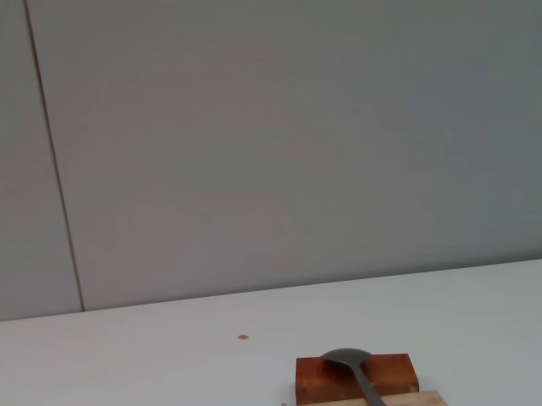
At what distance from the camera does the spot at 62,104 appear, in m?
0.400
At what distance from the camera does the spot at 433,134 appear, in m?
0.424
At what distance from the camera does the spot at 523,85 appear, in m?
0.420
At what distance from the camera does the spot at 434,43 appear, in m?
0.408
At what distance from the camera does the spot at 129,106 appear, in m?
0.403
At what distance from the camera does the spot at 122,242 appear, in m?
0.427
